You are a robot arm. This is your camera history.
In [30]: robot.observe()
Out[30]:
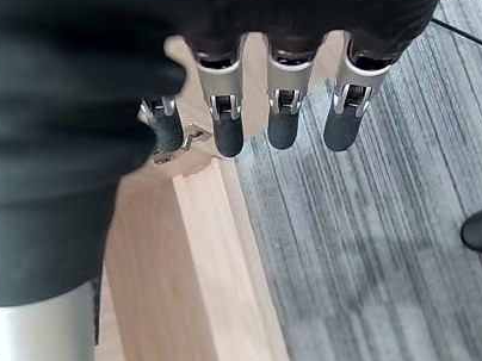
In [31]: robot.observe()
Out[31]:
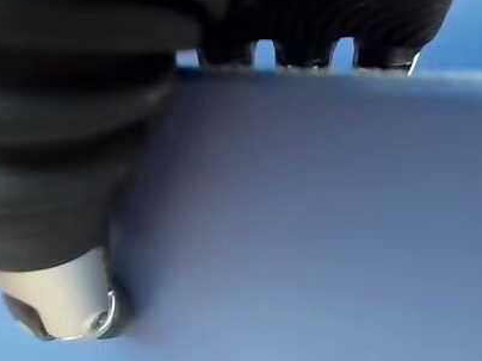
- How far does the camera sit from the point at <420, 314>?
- 6.8cm.
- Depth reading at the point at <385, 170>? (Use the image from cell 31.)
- The camera is 7.0cm from the point at <385, 170>.
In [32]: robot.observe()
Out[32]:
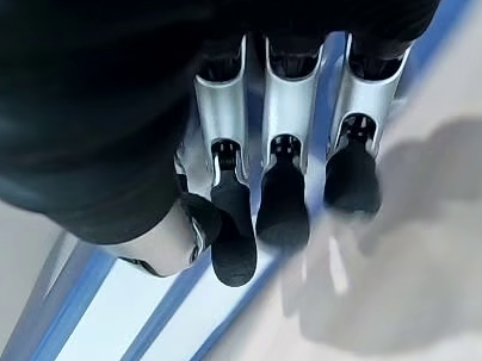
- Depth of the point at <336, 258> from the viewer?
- It's 20.2cm away.
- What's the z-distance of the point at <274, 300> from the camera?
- Its depth is about 21.2cm.
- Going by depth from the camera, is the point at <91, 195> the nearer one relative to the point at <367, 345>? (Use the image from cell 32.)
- yes
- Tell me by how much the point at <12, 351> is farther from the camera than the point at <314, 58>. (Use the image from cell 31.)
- About 2.1cm.
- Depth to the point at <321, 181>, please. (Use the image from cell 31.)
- Roughly 7.2cm from the viewpoint.
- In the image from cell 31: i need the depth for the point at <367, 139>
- 7.0cm.
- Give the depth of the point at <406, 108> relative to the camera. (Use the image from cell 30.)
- Roughly 65.1cm from the viewpoint.
